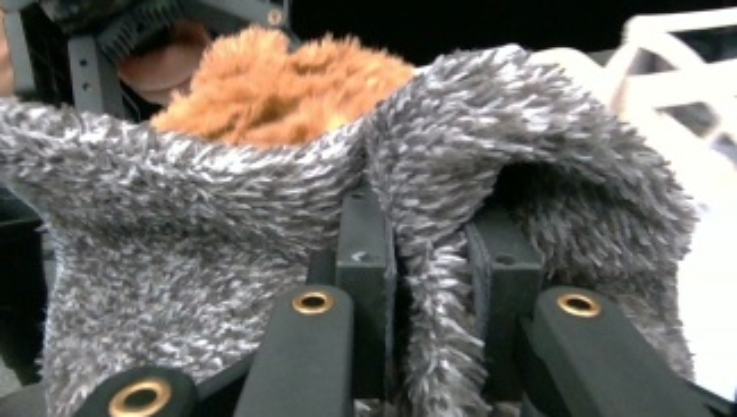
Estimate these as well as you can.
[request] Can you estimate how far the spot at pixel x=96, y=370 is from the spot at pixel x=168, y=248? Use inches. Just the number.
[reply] 1.1
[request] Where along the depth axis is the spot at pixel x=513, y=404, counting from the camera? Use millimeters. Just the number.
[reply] 79
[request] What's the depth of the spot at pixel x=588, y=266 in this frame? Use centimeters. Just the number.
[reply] 8.9
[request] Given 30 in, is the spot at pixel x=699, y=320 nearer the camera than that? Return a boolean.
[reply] true
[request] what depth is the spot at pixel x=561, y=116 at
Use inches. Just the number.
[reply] 3.0
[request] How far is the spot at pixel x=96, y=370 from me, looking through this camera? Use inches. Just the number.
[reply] 3.9
